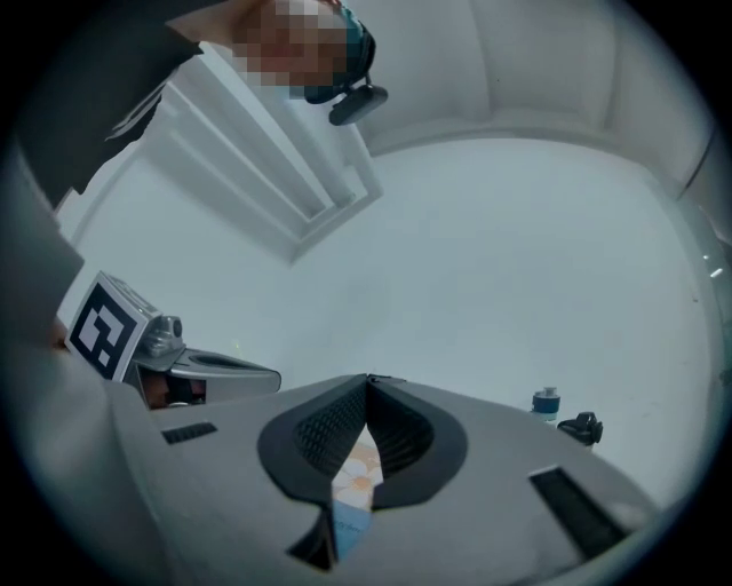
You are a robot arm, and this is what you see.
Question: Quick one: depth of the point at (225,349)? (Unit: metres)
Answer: Its depth is about 0.606 m.

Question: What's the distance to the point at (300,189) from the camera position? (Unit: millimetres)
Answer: 951 mm.

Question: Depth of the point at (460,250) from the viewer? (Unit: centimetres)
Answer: Approximately 57.0 cm.

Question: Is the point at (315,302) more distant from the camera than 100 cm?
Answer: No

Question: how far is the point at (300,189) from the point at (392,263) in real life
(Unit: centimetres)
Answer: It comes to 79.5 cm.

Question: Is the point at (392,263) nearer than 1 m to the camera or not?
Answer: Yes

